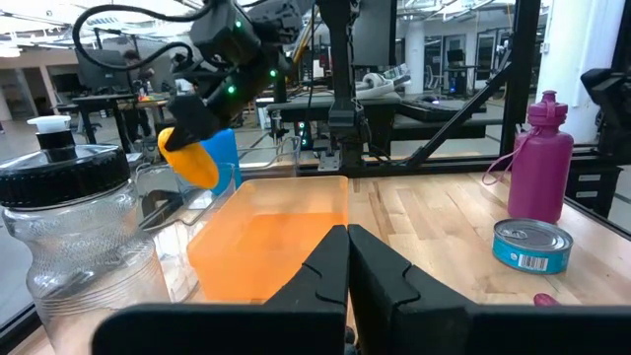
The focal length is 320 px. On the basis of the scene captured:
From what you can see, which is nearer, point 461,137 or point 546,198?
point 546,198

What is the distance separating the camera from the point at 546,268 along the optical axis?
0.368 meters

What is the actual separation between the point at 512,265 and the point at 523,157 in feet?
0.574

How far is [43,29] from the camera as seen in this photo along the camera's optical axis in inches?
167.09

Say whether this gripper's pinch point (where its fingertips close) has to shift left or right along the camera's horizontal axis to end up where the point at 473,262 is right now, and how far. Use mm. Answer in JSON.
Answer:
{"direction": "right", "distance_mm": 190}

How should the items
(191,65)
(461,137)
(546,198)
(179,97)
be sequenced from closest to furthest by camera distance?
1. (179,97)
2. (191,65)
3. (546,198)
4. (461,137)

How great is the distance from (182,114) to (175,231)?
0.798 ft

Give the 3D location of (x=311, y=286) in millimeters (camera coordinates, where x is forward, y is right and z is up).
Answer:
(64, -1, -21)

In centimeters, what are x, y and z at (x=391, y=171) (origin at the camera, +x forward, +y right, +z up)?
(75.6, 17.4, 2.3)

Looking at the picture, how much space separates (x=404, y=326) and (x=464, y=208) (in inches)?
22.04

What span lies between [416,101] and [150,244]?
119.9 cm

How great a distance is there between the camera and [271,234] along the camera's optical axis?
52.1 cm

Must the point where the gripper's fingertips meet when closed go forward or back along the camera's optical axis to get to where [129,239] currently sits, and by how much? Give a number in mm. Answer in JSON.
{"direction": "forward", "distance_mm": 110}

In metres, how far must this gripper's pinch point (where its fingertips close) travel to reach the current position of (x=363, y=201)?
0.518

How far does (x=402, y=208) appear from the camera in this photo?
0.579m

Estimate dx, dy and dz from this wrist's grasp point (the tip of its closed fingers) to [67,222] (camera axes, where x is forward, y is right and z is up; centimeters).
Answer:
(7.5, -15.7, -0.5)

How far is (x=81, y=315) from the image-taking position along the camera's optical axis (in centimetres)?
19.9

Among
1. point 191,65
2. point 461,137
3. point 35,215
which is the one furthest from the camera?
point 461,137

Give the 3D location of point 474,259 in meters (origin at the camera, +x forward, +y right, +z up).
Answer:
(0.413, 0.203, -0.103)

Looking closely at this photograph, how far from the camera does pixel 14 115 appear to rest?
4.137 meters

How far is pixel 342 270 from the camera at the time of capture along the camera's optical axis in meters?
0.072

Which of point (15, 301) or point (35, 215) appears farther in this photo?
point (15, 301)

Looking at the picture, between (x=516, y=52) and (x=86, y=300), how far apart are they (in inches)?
31.16

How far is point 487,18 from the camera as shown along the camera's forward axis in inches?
162.90

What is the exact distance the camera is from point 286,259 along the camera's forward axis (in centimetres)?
34.2

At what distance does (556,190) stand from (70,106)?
4.416m

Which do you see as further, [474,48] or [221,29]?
[474,48]
